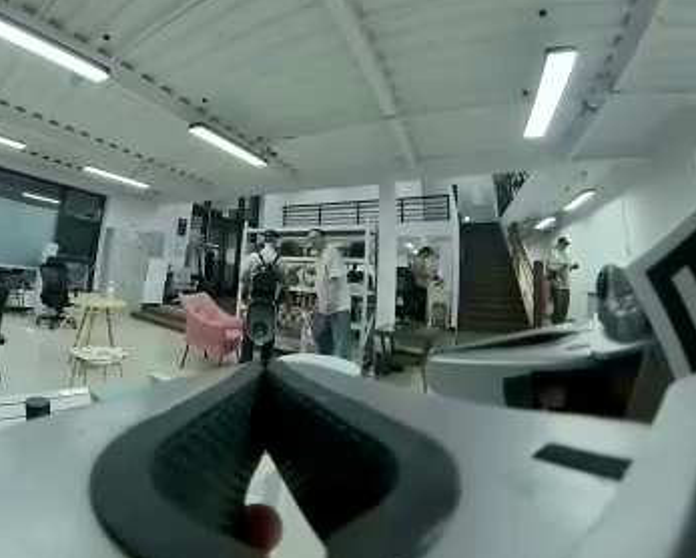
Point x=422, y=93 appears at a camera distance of 2.575 meters.
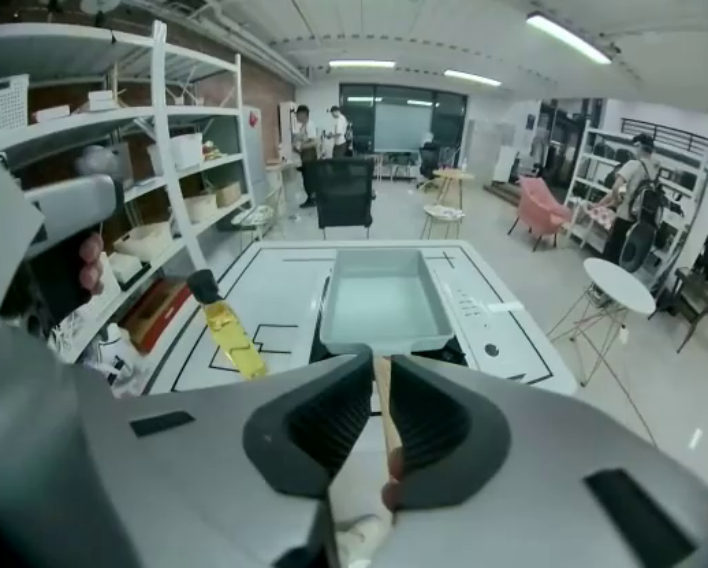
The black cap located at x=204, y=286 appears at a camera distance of 0.215 meters.
